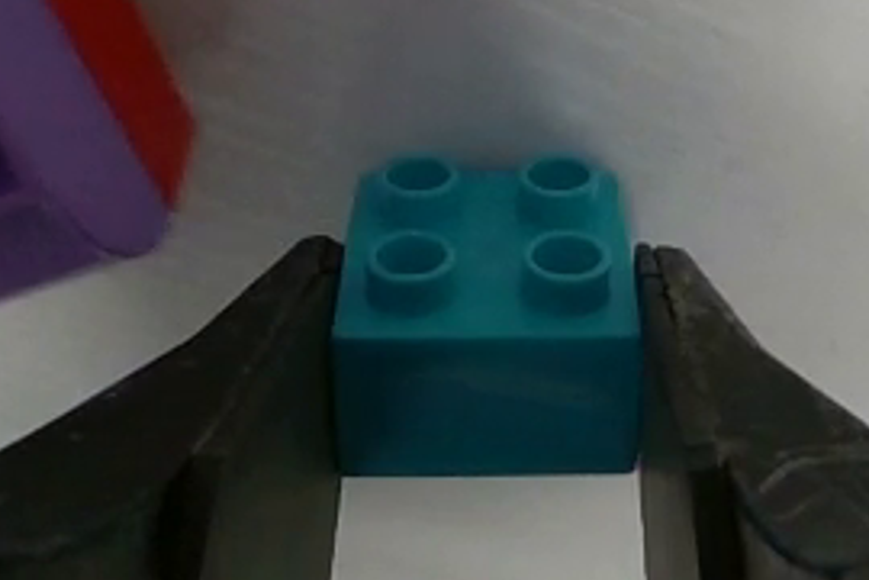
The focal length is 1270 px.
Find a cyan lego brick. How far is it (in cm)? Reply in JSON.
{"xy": [484, 343], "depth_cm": 12.5}
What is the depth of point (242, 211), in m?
0.15
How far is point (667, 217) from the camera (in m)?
0.16
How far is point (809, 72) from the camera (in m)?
0.15
